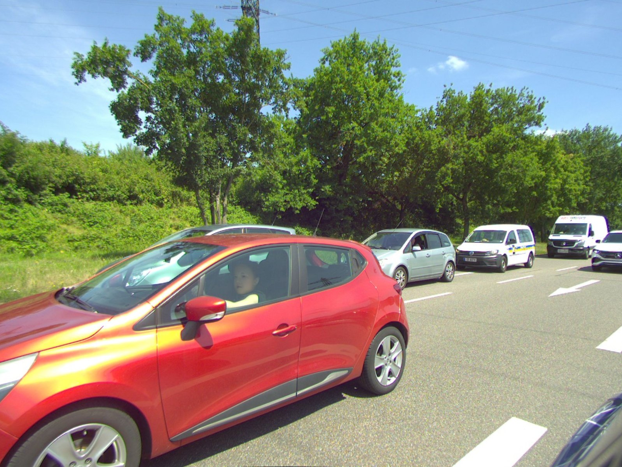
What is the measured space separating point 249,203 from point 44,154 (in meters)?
12.6

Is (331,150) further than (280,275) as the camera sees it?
Yes

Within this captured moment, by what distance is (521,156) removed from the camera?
71.9 ft

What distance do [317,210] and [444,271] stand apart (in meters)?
16.7

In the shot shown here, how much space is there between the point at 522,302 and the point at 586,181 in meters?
45.3

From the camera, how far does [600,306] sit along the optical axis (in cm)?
816

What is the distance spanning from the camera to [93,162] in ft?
74.6

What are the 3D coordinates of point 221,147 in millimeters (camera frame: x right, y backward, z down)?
(-3037, -12743, -2766)

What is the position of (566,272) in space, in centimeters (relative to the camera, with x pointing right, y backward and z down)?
(918, -1455, 135)

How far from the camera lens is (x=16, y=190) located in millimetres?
16315

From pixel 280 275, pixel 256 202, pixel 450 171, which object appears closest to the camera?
pixel 280 275

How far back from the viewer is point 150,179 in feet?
73.2

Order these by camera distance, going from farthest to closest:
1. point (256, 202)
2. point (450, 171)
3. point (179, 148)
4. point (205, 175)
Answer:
point (256, 202)
point (450, 171)
point (205, 175)
point (179, 148)

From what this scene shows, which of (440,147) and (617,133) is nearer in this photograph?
(440,147)

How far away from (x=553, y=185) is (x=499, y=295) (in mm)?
26181

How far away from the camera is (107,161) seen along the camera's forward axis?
23.4 meters

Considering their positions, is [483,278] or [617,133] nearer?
[483,278]

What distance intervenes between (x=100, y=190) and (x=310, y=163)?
12209mm

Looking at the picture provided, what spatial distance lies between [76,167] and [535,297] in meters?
20.8

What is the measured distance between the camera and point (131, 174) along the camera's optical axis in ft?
71.6

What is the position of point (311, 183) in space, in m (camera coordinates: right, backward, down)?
(0.01, -26.19, -3.30)

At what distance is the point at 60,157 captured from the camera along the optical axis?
65.4 ft

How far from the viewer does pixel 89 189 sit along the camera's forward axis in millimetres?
19795
